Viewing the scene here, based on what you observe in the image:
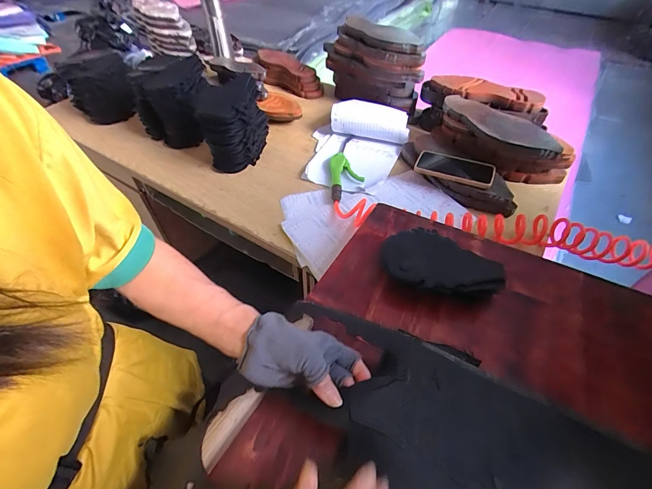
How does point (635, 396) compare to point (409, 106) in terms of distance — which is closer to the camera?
point (635, 396)

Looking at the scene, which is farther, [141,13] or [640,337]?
[141,13]

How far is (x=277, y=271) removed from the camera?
31.62 inches

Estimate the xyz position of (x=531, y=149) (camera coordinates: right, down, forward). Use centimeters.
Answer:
(42.1, -19.4, 68.9)

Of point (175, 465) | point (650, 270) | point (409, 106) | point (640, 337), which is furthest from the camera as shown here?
point (409, 106)

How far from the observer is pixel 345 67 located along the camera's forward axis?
0.970 meters

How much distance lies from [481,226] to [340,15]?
208.0 centimetres

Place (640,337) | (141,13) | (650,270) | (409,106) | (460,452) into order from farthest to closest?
1. (141,13)
2. (409,106)
3. (650,270)
4. (640,337)
5. (460,452)

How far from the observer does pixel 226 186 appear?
2.596ft

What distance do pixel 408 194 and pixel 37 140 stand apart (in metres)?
0.649

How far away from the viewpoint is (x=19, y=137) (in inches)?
8.02

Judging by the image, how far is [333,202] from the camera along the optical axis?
2.392ft

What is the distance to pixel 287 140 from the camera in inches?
36.27

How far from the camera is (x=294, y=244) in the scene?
2.120 ft

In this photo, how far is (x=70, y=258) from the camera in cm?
26.9

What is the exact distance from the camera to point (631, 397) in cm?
38.4

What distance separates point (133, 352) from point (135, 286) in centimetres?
10.9

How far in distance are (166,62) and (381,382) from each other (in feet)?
2.887

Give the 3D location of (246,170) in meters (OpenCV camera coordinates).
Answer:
(-0.197, -0.183, 0.833)

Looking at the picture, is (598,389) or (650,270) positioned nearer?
(598,389)

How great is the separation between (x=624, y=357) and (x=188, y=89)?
942 mm

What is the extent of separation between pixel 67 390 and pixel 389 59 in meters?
0.911

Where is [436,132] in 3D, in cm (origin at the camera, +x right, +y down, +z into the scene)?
(29.2, -29.6, 88.6)
